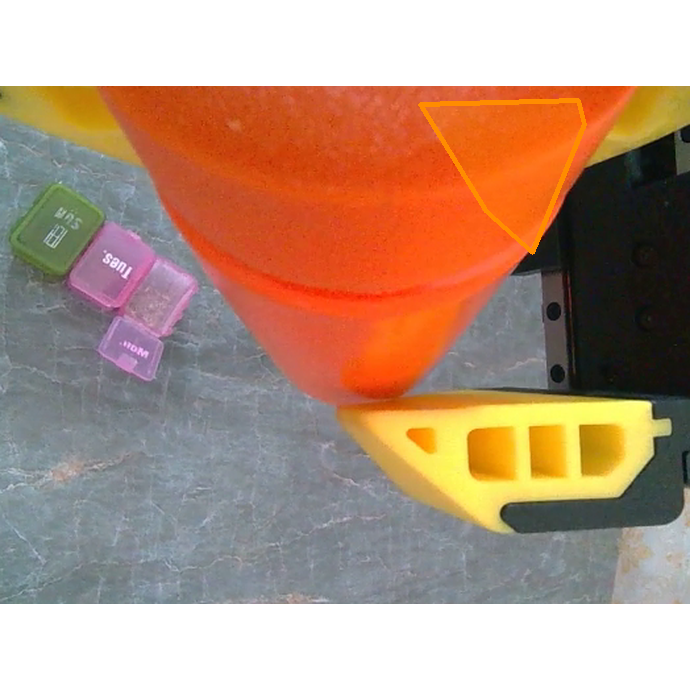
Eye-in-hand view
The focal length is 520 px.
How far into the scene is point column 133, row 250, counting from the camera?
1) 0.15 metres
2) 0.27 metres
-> 2) 0.27 metres
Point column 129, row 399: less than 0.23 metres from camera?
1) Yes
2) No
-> 2) No
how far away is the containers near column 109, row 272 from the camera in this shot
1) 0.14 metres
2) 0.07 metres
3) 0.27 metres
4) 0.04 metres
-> 3) 0.27 metres
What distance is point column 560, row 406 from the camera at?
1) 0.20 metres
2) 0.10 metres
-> 2) 0.10 metres
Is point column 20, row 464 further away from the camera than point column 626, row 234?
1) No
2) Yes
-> 2) Yes
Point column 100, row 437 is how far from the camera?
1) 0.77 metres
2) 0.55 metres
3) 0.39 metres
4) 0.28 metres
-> 4) 0.28 metres
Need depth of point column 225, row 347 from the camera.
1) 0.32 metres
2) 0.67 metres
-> 1) 0.32 metres
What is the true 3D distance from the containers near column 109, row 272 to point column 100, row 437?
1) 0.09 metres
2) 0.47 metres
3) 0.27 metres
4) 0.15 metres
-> 1) 0.09 metres
